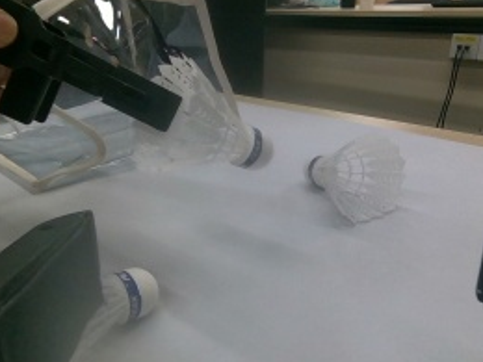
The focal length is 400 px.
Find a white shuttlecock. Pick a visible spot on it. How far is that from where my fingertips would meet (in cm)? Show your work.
Where the fingertips would meet: at (283, 229), depth ≈ 11.2 cm
White shuttlecock: at (366, 166), depth ≈ 30.1 cm
Ahead = object depth − fingertip depth = 30.1 − 11.2 = 18.9 cm
Right of the fingertips ≈ 7.7 cm
Down from the fingertips ≈ -3.3 cm
Straight-line distance = √(ahead² + right² + down²) = √(18.9² + 7.7² + (-3.3)²) = 20.7 cm
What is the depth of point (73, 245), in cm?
7.8
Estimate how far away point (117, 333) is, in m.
0.203
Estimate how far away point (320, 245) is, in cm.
26.3
